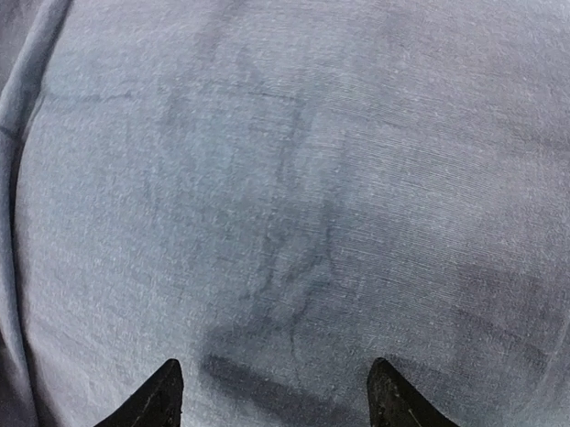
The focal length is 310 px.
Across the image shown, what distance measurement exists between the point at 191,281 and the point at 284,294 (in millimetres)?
34

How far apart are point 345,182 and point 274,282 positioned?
40mm

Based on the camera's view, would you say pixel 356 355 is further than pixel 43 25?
No

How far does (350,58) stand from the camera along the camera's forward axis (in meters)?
0.10

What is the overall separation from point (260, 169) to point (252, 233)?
0.84 inches

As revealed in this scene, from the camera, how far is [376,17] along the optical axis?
3.82 inches

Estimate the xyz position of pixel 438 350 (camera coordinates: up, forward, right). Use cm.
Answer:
(-4.7, 9.2, 5.3)

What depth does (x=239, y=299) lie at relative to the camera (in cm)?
10.4

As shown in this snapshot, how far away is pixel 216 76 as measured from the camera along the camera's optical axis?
10.7cm

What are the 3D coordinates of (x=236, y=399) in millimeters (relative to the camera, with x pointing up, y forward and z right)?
(-71, 104, -18)

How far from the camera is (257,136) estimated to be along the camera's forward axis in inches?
4.08

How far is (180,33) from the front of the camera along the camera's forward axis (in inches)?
4.33

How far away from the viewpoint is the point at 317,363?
0.10 m

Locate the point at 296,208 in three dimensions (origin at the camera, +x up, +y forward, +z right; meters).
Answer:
(0.002, 0.101, 0.004)

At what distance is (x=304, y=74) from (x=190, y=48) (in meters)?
0.05

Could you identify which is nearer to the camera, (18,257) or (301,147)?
(301,147)

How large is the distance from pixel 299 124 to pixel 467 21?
8.0cm

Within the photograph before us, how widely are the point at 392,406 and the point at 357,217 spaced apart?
5.8cm

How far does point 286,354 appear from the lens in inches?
3.98

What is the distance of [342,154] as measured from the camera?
9.9cm

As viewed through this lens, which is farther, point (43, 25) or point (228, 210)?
point (43, 25)
